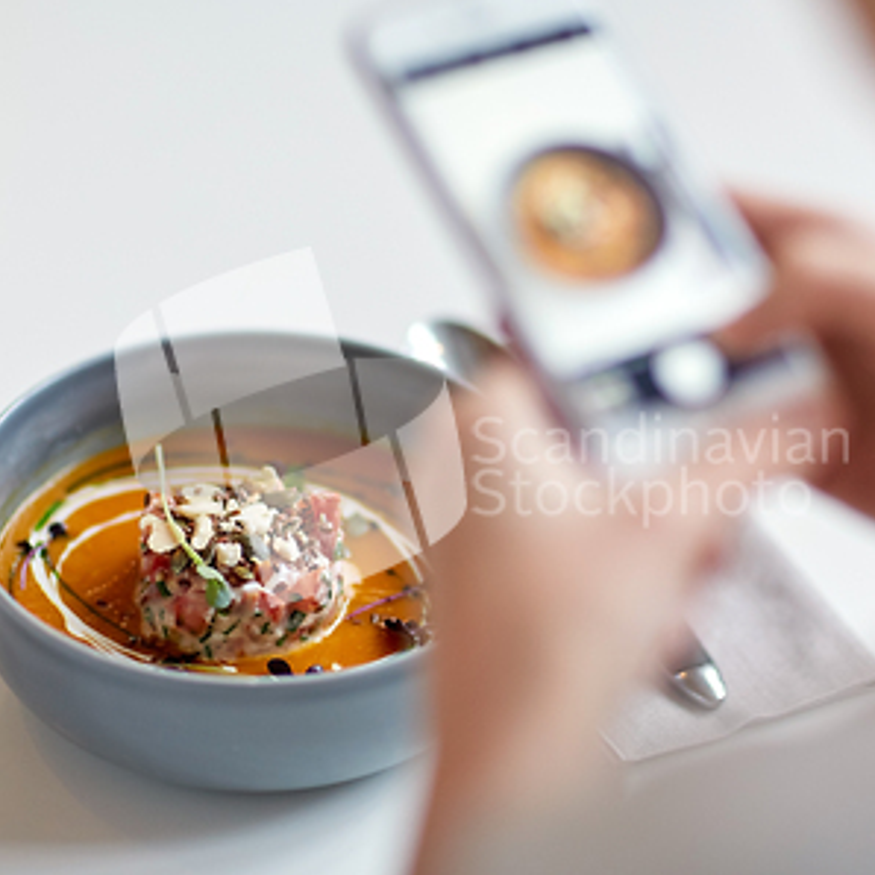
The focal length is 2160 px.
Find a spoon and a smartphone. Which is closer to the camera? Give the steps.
Spoon: at (465, 368), depth ≈ 72.3 cm
Smartphone: at (579, 207), depth ≈ 62.8 cm
Comparison: 62.8 < 72.3
Closer to the camera: smartphone
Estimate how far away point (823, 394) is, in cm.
61.9
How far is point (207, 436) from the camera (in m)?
0.68
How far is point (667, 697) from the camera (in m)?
0.61
